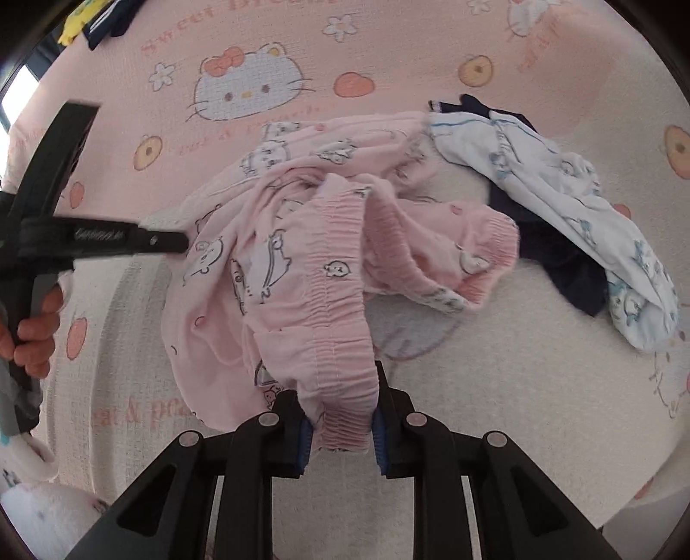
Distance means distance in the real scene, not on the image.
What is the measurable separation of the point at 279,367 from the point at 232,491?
4.6cm

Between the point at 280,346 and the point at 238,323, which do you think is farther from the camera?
the point at 238,323

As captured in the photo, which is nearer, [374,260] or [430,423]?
[430,423]

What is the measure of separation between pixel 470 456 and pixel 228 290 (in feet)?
0.415

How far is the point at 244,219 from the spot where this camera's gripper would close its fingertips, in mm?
97

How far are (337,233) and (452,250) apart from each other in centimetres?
7.1

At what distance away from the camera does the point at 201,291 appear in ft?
0.395

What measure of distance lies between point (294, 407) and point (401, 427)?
0.118 feet

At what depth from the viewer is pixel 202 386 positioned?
10.8cm

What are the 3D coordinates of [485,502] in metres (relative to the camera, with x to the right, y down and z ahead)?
(0.039, 0.057, 0.049)

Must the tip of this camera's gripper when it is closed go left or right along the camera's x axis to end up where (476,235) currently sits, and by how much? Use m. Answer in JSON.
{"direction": "right", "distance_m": 0.077}

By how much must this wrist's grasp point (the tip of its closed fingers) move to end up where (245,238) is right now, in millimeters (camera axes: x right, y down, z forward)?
(-55, -67, 3)

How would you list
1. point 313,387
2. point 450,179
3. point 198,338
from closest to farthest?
point 313,387 < point 198,338 < point 450,179

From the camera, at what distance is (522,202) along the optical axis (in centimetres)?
16.5

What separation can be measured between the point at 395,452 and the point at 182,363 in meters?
0.107

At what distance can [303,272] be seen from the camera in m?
0.090

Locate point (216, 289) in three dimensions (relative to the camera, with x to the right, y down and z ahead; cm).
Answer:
(-6.6, -0.3, 12.4)

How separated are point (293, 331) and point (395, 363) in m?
0.066

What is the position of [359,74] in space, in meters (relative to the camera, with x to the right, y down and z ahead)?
(0.020, -0.296, 0.263)

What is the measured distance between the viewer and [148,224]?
0.218 meters

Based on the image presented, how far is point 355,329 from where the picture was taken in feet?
0.283

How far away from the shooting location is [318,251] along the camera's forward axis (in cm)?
9.1

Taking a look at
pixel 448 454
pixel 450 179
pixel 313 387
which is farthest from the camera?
pixel 450 179

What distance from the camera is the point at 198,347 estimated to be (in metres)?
0.114

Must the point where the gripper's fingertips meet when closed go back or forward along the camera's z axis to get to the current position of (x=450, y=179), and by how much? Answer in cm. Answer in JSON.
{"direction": "forward", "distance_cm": 6.5}

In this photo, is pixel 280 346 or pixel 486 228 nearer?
pixel 280 346

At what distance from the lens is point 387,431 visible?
7.2cm
